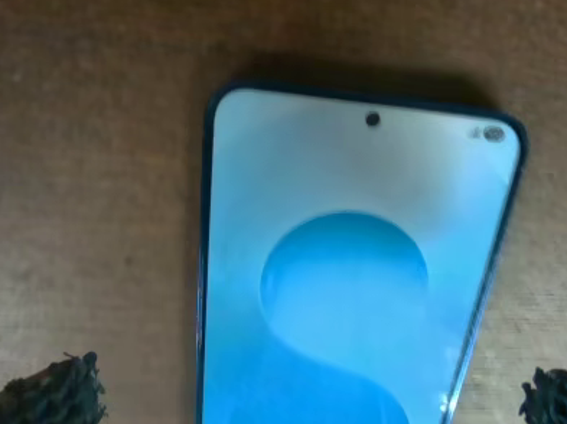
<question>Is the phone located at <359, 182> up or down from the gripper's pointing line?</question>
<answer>up</answer>
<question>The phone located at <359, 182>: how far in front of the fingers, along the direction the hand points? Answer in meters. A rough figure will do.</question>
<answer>approximately 0.04 m</answer>
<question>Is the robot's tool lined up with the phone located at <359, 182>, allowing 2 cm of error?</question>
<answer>no</answer>
